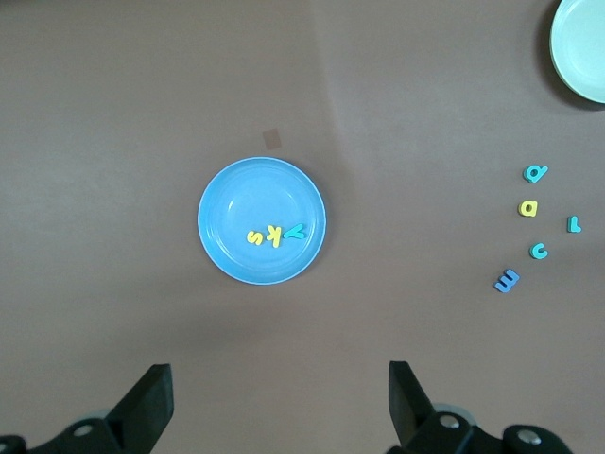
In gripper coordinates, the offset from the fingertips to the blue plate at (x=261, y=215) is 2.4 inches left, 2.0 inches up and 16.8 inches forward.
